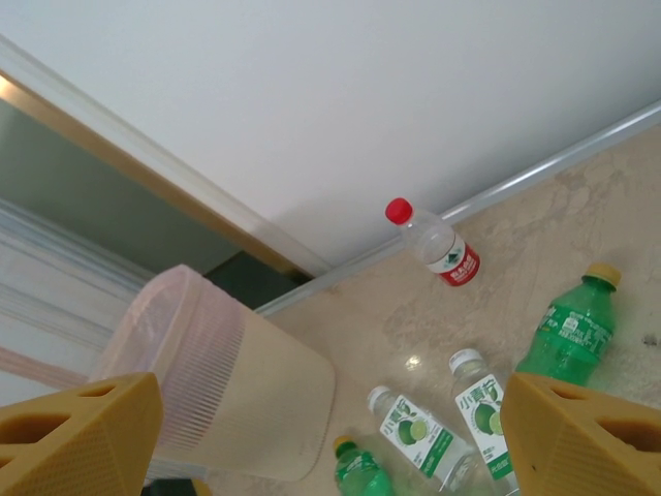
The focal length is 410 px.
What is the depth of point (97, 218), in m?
2.66
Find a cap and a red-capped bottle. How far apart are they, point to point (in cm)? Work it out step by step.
Cap: at (398, 211), depth ≈ 49.7 cm
Red-capped bottle: at (432, 242), depth ≈ 52.3 cm
Difference in the image plane ≈ 6.1 cm
Depth difference = 52.3 - 49.7 = 2.6 cm
Distance = √(difference in the image plane² + depth difference²) = √(6.1² + 2.6²) = 6.6 cm
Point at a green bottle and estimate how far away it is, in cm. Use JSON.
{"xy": [574, 331], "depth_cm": 38.7}
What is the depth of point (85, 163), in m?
2.27
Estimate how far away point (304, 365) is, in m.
0.63
